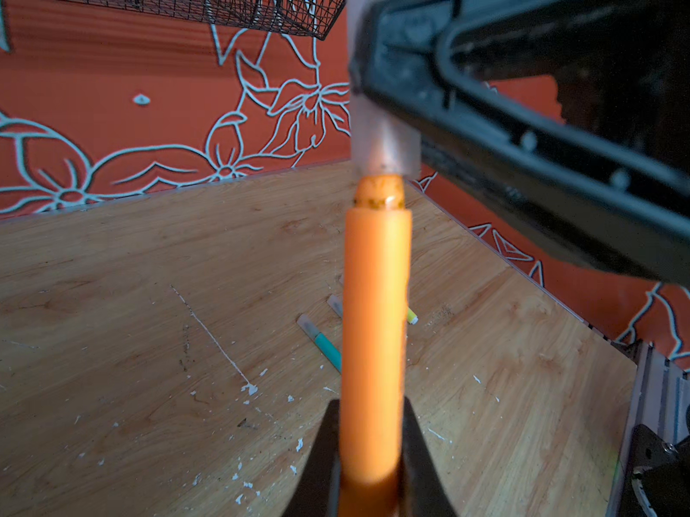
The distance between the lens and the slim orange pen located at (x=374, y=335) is 0.061 m.
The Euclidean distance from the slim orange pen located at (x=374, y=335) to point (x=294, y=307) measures 0.371 m.
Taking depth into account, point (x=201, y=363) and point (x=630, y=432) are 0.586 m apart.
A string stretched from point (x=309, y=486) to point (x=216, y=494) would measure 0.274 m.
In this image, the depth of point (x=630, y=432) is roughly 0.397 m.
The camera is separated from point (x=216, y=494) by 0.273 m.
